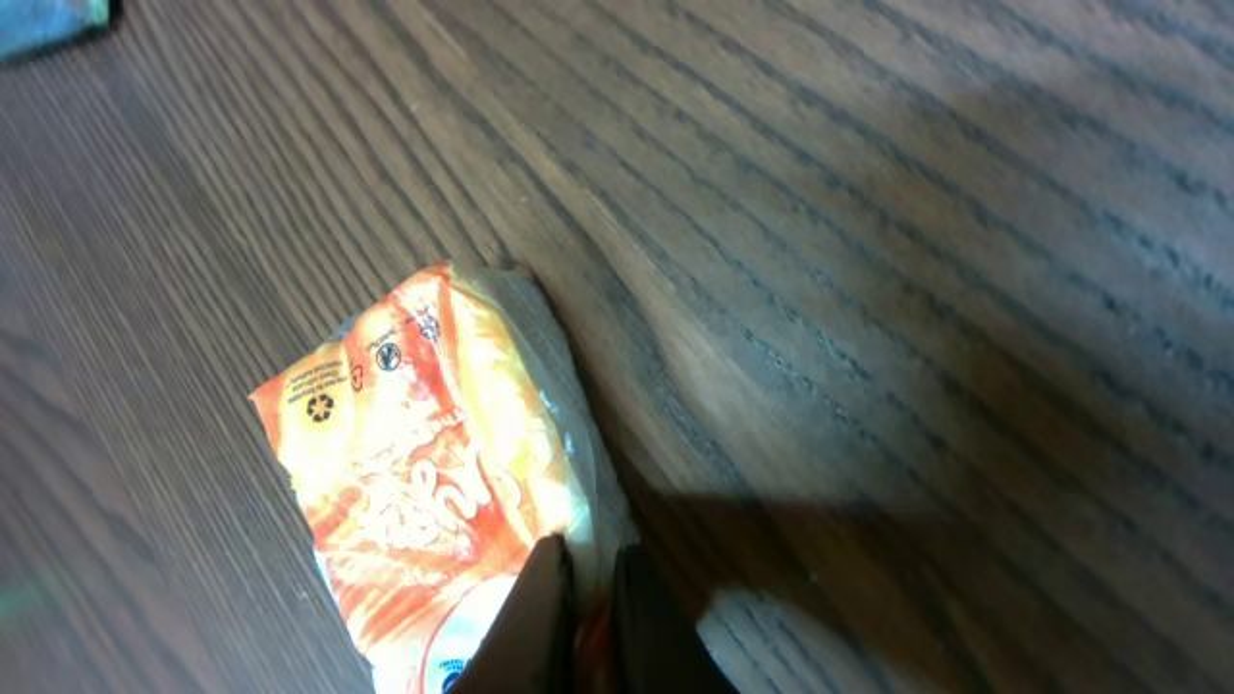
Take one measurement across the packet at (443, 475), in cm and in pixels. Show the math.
Actual size ≈ 5.1 cm
Edge pixels: (313, 532), (586, 414)
Size in pixels = √((586 - 313)² + (532 - 414)²) = 297 px
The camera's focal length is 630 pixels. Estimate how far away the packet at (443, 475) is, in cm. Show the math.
Distance = focal length × actual size / size in pixels = 630 × 5.1 / 297 = 10.8 cm
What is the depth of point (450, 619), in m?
0.097
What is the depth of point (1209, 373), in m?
0.075
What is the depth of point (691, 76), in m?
0.100
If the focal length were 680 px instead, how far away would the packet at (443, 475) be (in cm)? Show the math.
Distance = focal length × actual size / size in pixels = 680 × 5.1 / 297 = 11.7 cm
